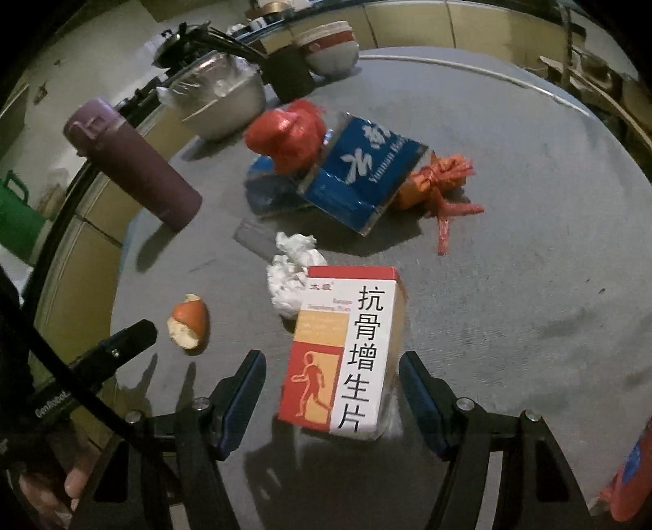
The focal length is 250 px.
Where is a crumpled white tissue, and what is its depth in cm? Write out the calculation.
Position in the image: (291, 277)
Endpoints: (282, 316), (305, 236)
Size in pixels = sqrt((305 - 282)^2 + (316 - 236)^2) = 83 px
Actual size ≈ 5.3 cm
Distance = focal length * actual size / size in pixels = 250 * 5.3 / 83 = 16.0 cm
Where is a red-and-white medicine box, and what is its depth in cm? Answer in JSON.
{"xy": [346, 350], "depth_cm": 11.0}
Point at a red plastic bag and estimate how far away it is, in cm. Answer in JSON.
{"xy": [289, 136], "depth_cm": 13.3}
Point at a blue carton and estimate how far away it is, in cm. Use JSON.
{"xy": [362, 167], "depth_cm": 14.0}
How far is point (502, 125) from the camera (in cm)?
18.4
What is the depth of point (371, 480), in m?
0.12
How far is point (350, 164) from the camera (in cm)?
14.2
